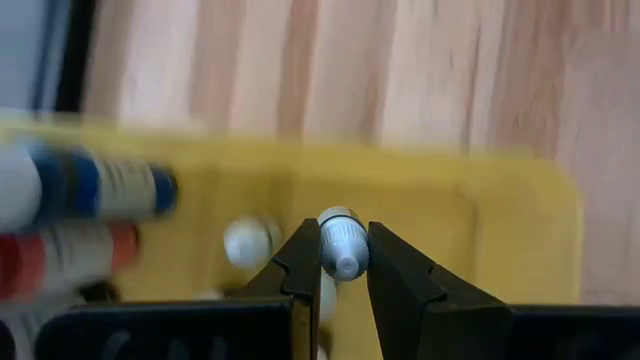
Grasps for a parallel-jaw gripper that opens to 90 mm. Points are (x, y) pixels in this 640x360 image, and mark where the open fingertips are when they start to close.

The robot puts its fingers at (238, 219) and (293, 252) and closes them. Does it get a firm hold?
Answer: Yes

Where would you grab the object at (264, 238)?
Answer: [[248, 202], [276, 278]]

